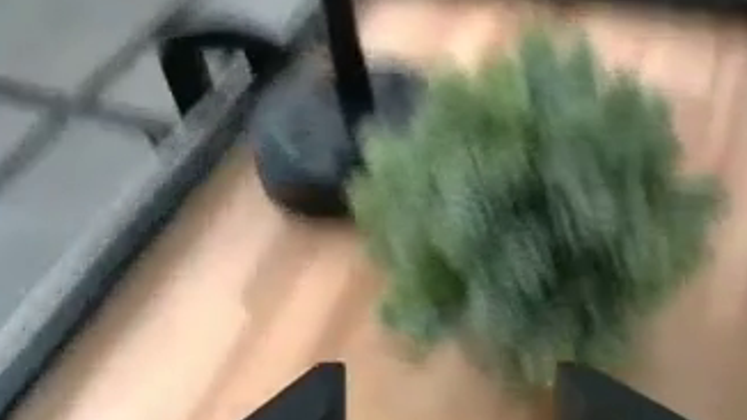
The real width of the green plant is roughly 120 millimeters.
From where the picture was taken, the green plant is about 262 millimeters away.
